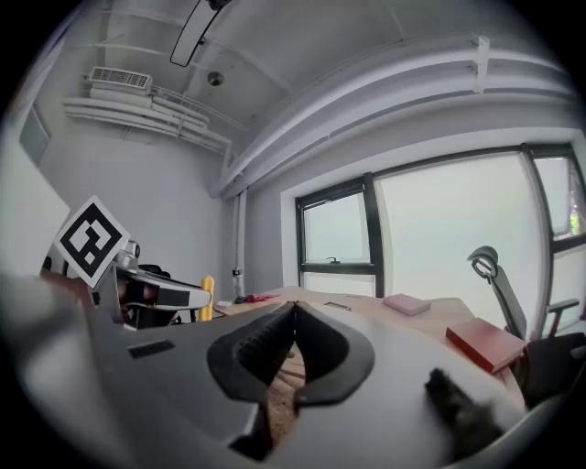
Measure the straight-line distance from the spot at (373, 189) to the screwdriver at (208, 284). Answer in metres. approx. 1.37 m
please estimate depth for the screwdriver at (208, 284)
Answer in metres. approx. 0.17 m
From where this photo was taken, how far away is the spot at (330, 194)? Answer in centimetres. approx. 148 cm
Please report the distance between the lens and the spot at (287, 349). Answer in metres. approx. 0.09 m
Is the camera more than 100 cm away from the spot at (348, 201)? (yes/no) yes
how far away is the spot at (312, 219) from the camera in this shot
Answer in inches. approx. 67 in
